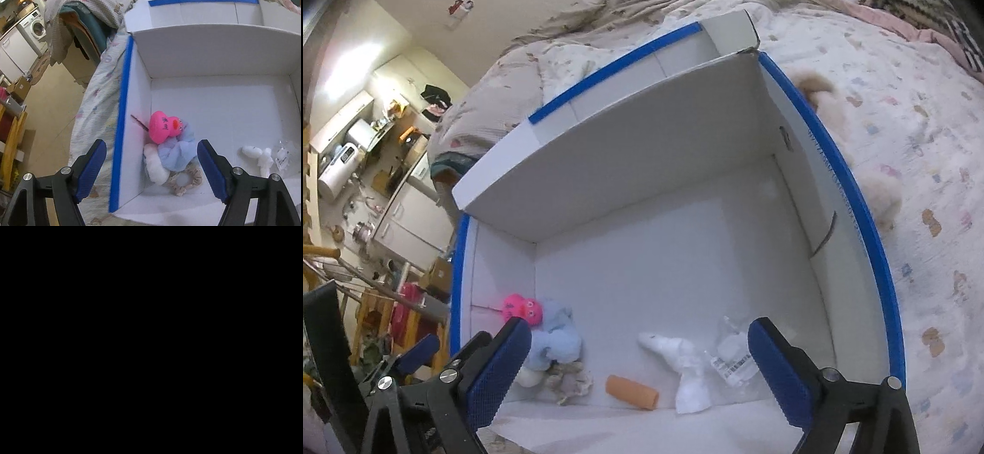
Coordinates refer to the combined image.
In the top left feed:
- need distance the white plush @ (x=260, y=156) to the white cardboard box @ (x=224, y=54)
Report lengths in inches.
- 7 in
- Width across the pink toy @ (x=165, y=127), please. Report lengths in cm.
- 5 cm
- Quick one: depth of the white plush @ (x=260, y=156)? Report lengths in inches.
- 7 in
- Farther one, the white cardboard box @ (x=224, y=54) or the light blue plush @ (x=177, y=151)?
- The white cardboard box
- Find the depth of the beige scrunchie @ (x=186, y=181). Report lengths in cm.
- 20 cm
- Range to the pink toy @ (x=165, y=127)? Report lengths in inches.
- 7 in
